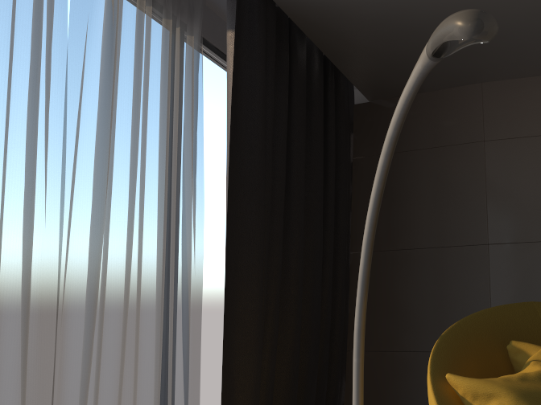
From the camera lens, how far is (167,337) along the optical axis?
3.46 m

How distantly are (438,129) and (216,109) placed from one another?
5.10 ft

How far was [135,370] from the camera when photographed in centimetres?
319

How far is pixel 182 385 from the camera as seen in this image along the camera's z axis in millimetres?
3529

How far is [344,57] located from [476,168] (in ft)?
3.82

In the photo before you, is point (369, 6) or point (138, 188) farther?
point (369, 6)

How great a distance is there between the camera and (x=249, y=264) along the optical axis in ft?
11.3

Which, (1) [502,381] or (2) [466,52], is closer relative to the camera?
(1) [502,381]

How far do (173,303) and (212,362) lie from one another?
24.1 inches

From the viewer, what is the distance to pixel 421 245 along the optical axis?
187 inches

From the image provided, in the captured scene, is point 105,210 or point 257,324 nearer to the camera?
point 105,210

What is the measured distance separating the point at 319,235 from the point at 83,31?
1.91 m

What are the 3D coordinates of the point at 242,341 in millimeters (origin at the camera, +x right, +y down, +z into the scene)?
(-123, 642, 3351)

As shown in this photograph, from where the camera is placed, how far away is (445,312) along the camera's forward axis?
459 cm

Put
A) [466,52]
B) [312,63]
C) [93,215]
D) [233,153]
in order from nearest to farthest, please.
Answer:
[93,215] < [233,153] < [466,52] < [312,63]

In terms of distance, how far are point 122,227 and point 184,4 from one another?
129cm

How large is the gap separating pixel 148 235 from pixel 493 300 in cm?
227

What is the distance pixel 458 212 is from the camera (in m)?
4.62

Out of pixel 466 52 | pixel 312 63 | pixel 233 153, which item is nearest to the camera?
pixel 233 153

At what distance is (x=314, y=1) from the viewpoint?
139 inches

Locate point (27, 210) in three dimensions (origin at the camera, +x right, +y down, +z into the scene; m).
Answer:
(-0.81, 0.03, 2.61)

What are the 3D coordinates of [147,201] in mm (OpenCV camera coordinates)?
(-552, -6, 3415)

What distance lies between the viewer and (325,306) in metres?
4.55
